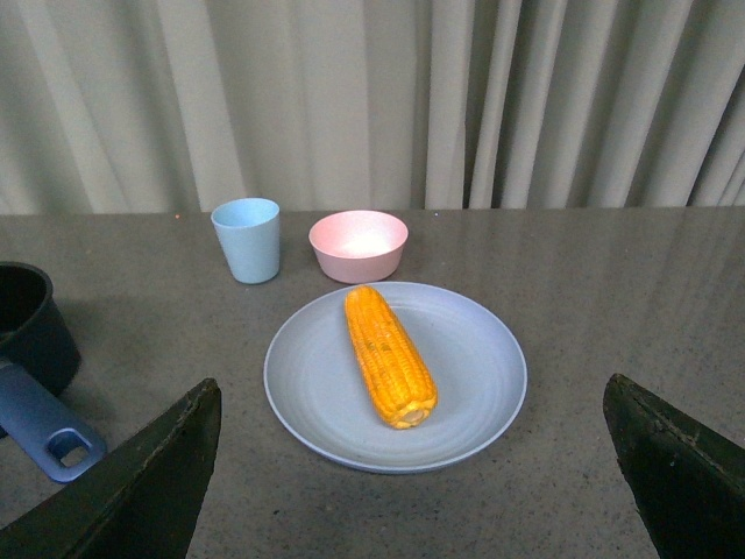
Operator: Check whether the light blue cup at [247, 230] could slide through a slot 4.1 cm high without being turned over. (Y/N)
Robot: N.
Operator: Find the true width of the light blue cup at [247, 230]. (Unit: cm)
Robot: 6.4
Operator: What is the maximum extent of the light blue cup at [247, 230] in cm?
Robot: 10.2
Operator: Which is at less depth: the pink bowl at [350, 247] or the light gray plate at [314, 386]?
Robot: light gray plate
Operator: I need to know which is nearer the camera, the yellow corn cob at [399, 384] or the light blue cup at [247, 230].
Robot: yellow corn cob
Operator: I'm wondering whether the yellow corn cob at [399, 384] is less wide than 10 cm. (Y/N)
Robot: Y.
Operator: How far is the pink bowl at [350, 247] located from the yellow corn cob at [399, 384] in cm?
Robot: 29.2
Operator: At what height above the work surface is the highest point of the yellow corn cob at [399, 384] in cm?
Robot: 5.1
